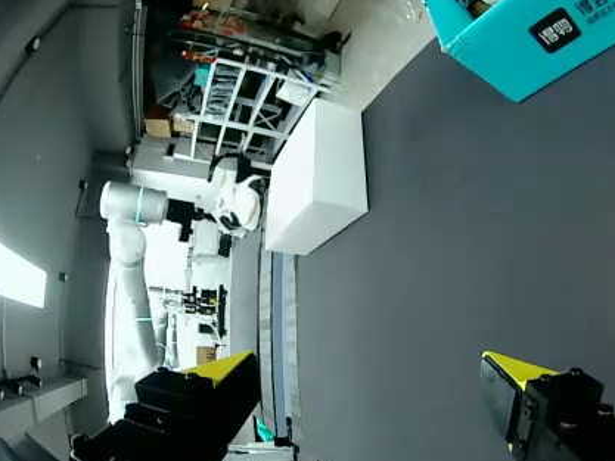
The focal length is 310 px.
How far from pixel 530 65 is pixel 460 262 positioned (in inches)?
12.09

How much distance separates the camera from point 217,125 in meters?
4.62

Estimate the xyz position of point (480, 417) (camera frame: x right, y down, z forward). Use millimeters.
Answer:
(230, 267, 327)

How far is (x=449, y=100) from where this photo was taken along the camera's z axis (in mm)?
489

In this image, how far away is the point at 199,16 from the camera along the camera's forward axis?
2.69m

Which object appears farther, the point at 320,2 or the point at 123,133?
the point at 123,133

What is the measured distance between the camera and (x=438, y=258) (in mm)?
469

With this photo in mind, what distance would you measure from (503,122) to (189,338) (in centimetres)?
458.8

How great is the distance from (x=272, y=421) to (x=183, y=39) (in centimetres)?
347.9

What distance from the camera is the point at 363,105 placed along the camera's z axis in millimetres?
2564

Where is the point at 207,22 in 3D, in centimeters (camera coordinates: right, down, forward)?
(-120.6, -221.8, 269.2)

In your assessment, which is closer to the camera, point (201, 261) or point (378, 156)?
point (378, 156)

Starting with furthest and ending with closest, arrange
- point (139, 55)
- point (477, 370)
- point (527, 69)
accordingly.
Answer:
point (139, 55) → point (477, 370) → point (527, 69)

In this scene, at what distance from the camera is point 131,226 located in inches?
29.72

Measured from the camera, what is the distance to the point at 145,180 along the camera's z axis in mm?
4757

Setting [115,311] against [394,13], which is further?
[115,311]

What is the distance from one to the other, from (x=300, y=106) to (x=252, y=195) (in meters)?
3.65

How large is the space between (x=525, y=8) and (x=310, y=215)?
0.59 metres

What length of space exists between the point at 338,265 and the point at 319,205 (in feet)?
0.68

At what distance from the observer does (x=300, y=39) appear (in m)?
3.31

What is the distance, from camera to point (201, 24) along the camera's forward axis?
8.730 feet

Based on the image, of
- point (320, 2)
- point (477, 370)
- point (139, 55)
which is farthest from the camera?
point (320, 2)

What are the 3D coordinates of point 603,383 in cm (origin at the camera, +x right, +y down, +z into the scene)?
(30.2, 16.4, 18.1)
